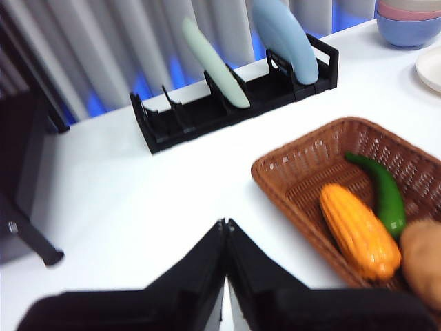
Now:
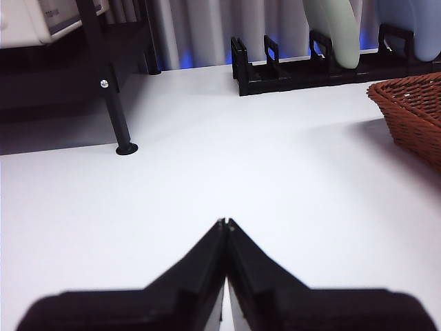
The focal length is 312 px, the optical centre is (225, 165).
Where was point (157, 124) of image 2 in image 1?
[77, 213]
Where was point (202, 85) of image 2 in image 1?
[114, 143]
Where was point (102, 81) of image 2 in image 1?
[11, 225]
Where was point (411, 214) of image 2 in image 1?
hidden
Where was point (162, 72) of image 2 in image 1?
[72, 126]
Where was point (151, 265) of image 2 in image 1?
out of view
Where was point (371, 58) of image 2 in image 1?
[264, 82]
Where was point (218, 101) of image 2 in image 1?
[132, 165]
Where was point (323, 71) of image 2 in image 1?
[222, 112]
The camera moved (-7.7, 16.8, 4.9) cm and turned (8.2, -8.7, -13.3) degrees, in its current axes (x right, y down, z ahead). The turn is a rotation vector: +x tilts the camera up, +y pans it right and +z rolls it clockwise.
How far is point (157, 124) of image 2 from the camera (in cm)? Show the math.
Same point in image 1: (77, 213)
Lens distortion: small
Without the rotation = (77, 213) rotated by (-8.2, 8.7, 13.3) degrees = (117, 226)
Disparity in y = 226 − 124 = 102 px
Pixels from centre = 226 − 165 = 61 px
Depth = (focal length × move down − pixels from centre × move ahead) ÷ disparity = (312 × 16.8 − 61 × 4.9) ÷ 102 = (5241.6 − 298.9) ÷ 102 = 4942.7 ÷ 102 = 48.5 cm
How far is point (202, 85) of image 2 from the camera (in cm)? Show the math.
Same point in image 1: (114, 143)
Lens distortion: small
Without the rotation = (114, 143) rotated by (-8.2, 8.7, 13.3) degrees = (168, 169)
Disparity in y = 169 − 85 = 84 px
Pixels from centre = 169 − 165 = 4 px
Depth = (focal length × move down − pixels from centre × move ahead) ÷ disparity = (312 × 16.8 − 4 × 4.9) ÷ 84 = (5241.6 − 19.6) ÷ 84 = 5222 ÷ 84 = 62.2 cm
